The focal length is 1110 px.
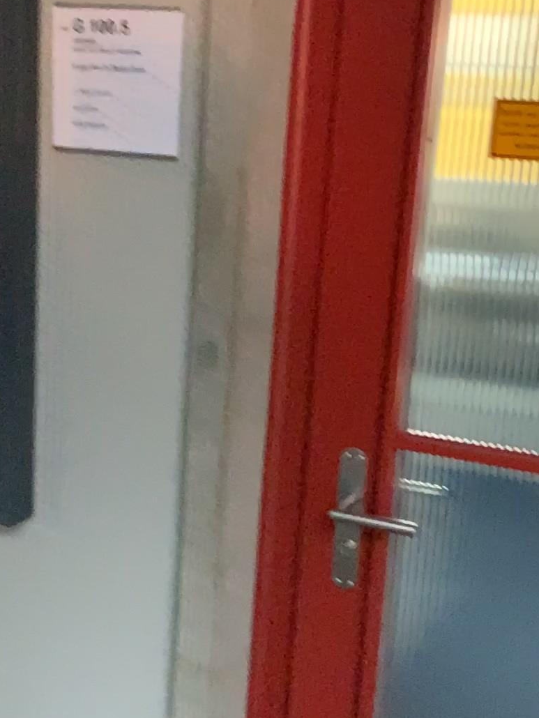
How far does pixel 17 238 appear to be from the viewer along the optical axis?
1.70m

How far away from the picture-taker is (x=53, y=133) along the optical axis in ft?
5.54

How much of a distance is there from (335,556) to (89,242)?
622 mm

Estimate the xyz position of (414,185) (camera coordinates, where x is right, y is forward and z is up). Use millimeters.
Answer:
(205, 1572, 246)

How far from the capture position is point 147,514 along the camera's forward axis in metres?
1.79

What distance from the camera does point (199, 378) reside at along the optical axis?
66.4 inches

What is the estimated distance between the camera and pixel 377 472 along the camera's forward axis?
1691 mm

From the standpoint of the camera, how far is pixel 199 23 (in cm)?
157

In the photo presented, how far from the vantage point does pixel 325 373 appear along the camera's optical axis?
170 cm

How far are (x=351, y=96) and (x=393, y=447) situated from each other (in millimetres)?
523

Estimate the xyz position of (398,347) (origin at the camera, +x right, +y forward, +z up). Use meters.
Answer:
(0.19, 1.63, 0.02)

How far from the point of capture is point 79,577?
73.1 inches

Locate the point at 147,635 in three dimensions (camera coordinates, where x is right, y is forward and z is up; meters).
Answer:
(-0.20, 1.83, -0.46)

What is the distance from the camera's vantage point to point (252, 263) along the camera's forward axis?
1.63 meters
